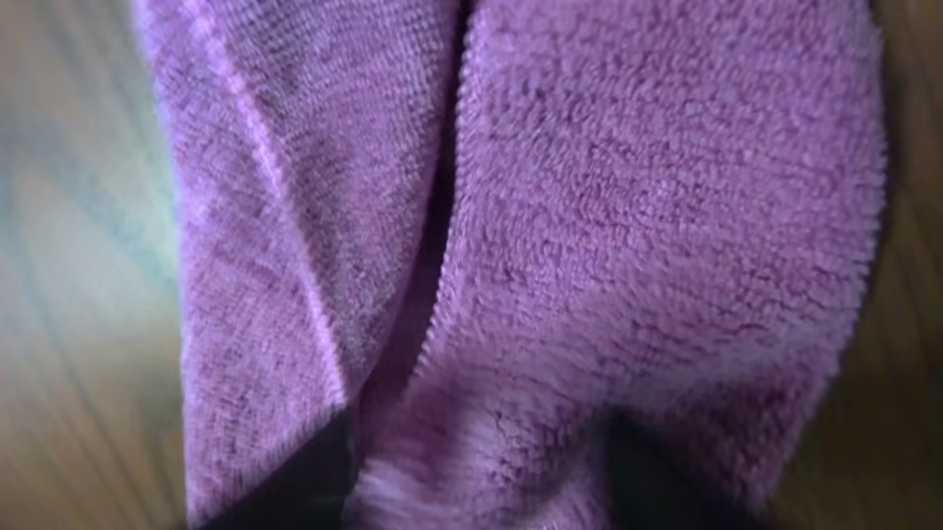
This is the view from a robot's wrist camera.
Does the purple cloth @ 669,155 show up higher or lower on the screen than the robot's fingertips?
Higher.

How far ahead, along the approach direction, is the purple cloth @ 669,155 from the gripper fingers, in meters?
About 0.013 m.

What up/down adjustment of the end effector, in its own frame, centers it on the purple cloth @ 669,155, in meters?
0.053 m up.

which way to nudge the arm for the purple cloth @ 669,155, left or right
Right.

